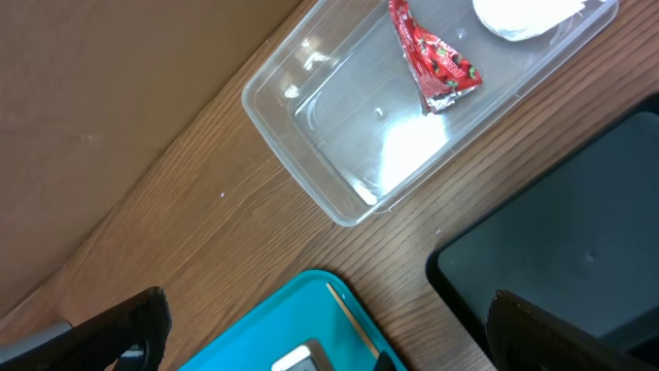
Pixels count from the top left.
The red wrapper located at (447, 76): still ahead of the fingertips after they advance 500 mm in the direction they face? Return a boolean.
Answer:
false
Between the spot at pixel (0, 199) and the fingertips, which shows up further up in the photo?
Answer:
In the photo, the spot at pixel (0, 199) appears further up.
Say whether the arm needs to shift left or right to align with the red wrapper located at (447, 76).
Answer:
I'm going with right.
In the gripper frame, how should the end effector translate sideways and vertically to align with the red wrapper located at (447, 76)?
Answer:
Move 128 mm to the right and 28 mm up.
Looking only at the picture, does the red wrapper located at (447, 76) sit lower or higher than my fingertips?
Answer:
The red wrapper located at (447, 76) is higher in the picture.
